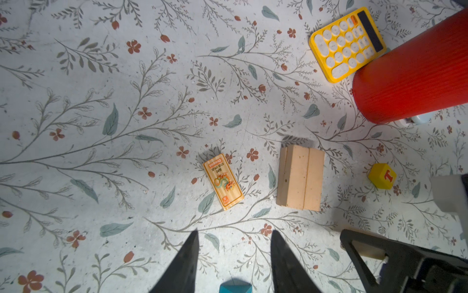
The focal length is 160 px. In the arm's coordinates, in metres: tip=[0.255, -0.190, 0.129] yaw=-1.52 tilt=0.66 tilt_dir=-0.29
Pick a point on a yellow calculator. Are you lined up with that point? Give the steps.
Yellow calculator: at (345, 44)
Spot straight below the gripper: (207, 205)
Gap right in the picture ≈ 0.224 m
Gap up in the picture ≈ 0.240 m
Picture right, in the arm's axes = (cos(yaw), sin(yaw)) = (cos(-1.52), sin(-1.52)) = (0.051, -0.999)
Picture up, in the arm's axes = (-sin(yaw), cos(yaw)) = (0.999, 0.051)
Move = gap right * picture right + gap up * picture up = 0.224 * (0.051, -0.999) + 0.240 * (0.999, 0.051) = (0.251, -0.212) m
Goal = tip + move = (0.255, -0.190) + (0.251, -0.212) = (0.506, -0.402) m
Length of the move = sqrt(0.251^2 + (-0.212)^2) = 0.329 m
Lined up (within 0.02 m)? 0.329 >= 0.02, so no
